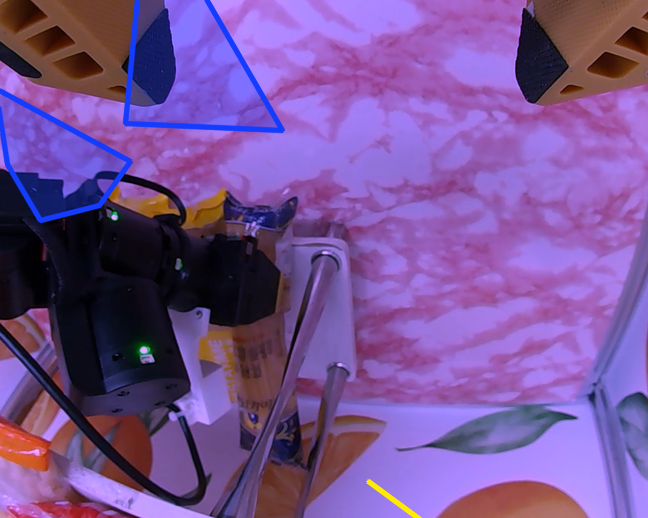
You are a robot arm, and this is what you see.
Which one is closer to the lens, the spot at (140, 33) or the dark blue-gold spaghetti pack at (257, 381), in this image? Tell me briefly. Should be the spot at (140, 33).
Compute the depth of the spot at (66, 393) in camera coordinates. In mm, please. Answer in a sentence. The camera is 160 millimeters from the spot at (66, 393).
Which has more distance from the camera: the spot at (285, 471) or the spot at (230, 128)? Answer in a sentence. It's the spot at (285, 471).
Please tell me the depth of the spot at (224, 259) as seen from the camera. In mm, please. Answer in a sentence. The camera is 283 millimeters from the spot at (224, 259).
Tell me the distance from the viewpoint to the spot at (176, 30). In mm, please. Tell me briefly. 348 millimeters, roughly.
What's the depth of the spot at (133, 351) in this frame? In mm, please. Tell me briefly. 172 millimeters from the camera.
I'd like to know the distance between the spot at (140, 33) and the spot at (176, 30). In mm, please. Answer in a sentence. It's about 353 millimeters.
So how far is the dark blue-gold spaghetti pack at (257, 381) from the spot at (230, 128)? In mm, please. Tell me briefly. Straight line: 259 millimeters.
